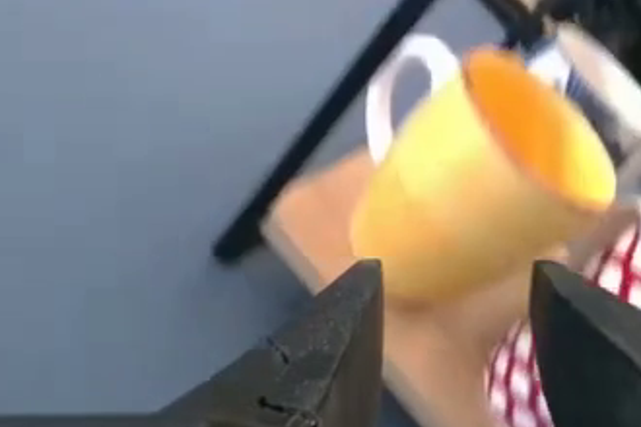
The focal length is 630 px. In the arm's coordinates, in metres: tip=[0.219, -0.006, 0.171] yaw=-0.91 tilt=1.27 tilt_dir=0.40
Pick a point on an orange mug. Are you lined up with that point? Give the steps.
Orange mug: pixel (474, 181)
Going straight down, the gripper lands: below the picture
Error right in the picture ≈ 0.059 m
Error up in the picture ≈ 0.102 m
Picture right, in the arm's axes = (cos(yaw), sin(yaw)) = (cos(-0.91), sin(-0.91)) = (0.614, -0.790)
Picture up, in the arm's axes = (-sin(yaw), cos(yaw)) = (0.790, 0.614)
Move = error right * picture right + error up * picture up = 0.059 * (0.614, -0.790) + 0.102 * (0.790, 0.614) = (0.117, 0.016) m
Target = tip + move = (0.219, -0.006) + (0.117, 0.016) = (0.336, 0.010) m
Length of the move = sqrt(0.117^2 + 0.016^2) = 0.118 m
Lined up (within 0.02 m)? 0.118 >= 0.02, so no
